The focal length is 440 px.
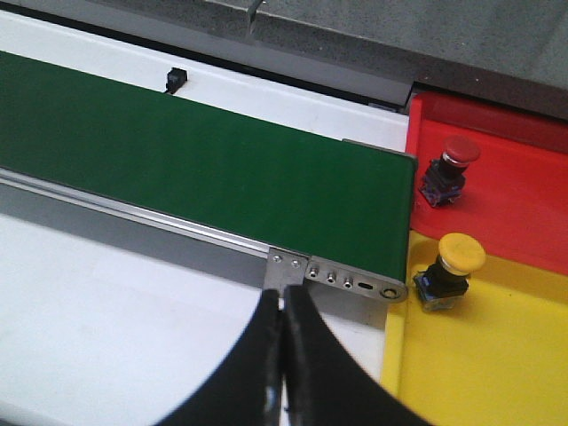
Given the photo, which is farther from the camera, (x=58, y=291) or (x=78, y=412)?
(x=58, y=291)

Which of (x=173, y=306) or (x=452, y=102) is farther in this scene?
(x=452, y=102)

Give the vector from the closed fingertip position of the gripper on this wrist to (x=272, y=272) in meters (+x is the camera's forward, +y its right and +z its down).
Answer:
(0.252, -0.010, 0.027)

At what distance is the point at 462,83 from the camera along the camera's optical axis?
1.766 ft

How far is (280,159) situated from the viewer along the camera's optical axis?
415 mm

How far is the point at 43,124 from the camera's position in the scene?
1.362ft

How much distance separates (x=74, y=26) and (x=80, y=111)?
12.27 inches

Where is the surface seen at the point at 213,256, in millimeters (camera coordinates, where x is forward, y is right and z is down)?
(417, -65, 52)

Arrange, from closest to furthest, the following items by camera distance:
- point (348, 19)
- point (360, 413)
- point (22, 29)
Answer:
point (360, 413), point (348, 19), point (22, 29)

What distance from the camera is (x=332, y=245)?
0.36 meters

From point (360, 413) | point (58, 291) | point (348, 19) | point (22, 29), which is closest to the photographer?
point (360, 413)

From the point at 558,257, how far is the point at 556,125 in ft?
0.62

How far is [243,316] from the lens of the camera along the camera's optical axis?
38.1cm

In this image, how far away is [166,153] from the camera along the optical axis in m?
0.40

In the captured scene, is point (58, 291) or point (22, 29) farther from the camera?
point (22, 29)

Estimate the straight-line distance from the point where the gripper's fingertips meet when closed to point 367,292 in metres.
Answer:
0.24

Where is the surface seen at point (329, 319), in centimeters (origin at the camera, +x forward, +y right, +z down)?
(38.7, 4.3, 10.3)

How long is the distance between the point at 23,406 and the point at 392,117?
51.1 centimetres

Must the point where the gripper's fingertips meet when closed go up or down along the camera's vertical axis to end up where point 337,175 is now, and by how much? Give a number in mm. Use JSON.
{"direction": "up", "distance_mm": 58}

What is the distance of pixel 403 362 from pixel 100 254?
0.934ft

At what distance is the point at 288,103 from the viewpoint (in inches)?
23.39

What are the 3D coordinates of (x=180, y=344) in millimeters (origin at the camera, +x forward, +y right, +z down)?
(359, -82, 116)

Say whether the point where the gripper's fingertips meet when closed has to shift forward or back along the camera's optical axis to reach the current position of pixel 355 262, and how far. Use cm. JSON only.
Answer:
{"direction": "forward", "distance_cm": 23.0}

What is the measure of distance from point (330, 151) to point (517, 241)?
0.22 meters

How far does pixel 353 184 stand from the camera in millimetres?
405

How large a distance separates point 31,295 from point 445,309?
1.194 feet

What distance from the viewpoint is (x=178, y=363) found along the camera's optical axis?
0.35 m
